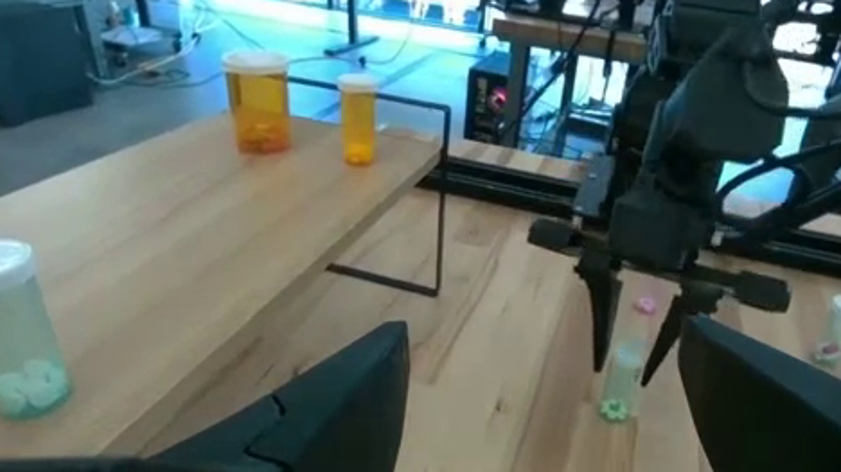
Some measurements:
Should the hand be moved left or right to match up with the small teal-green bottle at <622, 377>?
right
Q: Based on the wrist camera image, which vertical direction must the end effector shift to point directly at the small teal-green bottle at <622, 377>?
down
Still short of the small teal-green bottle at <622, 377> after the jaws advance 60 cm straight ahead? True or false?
False
